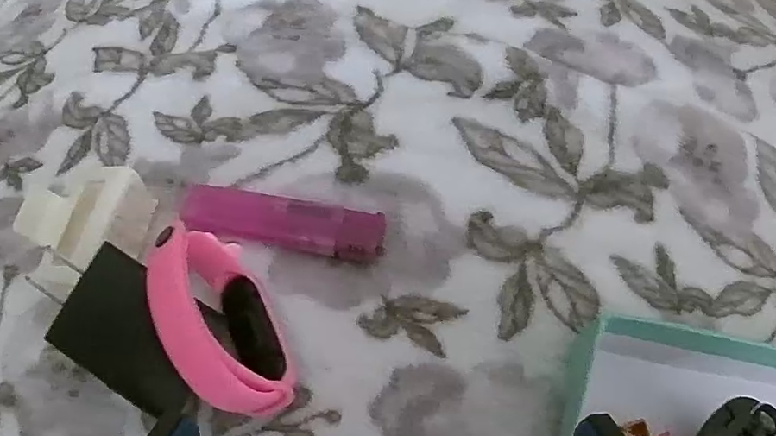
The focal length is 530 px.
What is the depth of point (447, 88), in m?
0.233
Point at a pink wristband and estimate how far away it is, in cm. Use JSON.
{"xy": [205, 364], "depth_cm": 14.7}
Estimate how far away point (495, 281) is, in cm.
19.8
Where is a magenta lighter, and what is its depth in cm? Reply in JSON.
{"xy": [229, 212], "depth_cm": 20.3}
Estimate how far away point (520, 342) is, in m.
0.189
